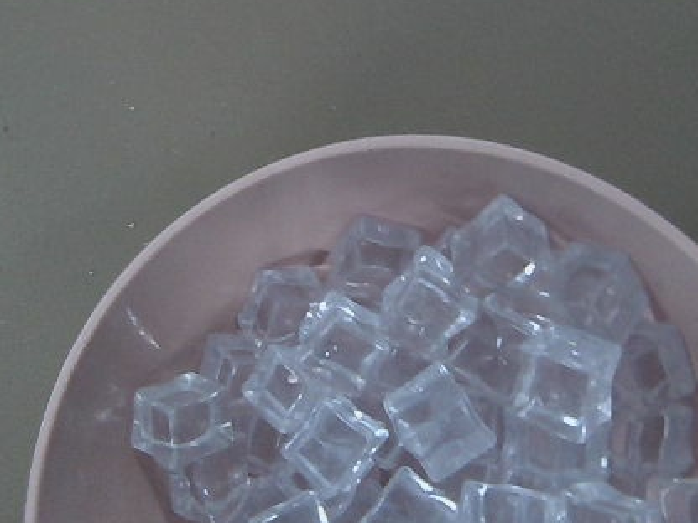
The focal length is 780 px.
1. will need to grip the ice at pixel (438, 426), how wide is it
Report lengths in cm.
Something like 2.3 cm.
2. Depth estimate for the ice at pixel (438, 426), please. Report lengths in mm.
I'd estimate 227 mm.
